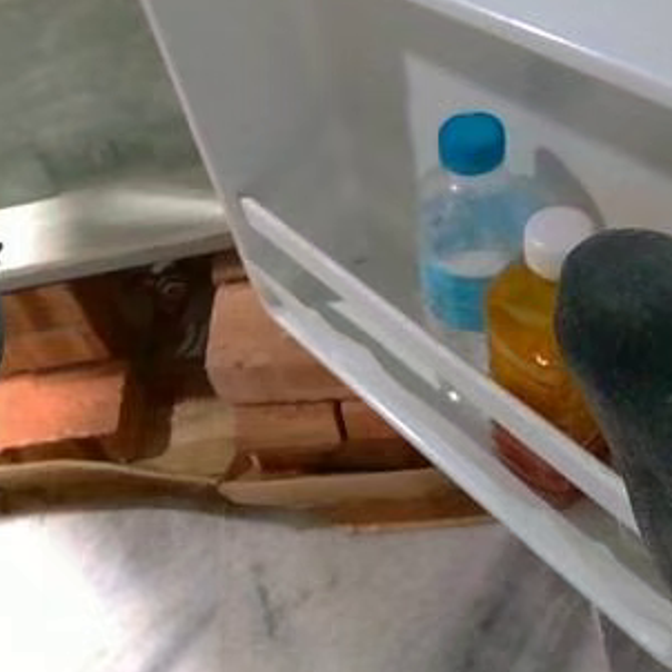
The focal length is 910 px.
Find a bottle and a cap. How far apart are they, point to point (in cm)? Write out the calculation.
Bottle: at (475, 208), depth: about 43.6 cm
Cap: at (552, 234), depth: about 40.0 cm
Offset across the image: about 2.8 cm
Depth offset = 43.6 - 40.0 = 3.6 cm
Total distance = sqrt(offset across the image^2 + depth offset^2) = sqrt(2.8^2 + 3.6^2) = 4.6 cm
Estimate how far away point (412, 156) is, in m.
0.530
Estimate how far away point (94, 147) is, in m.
0.843
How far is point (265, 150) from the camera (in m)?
0.564
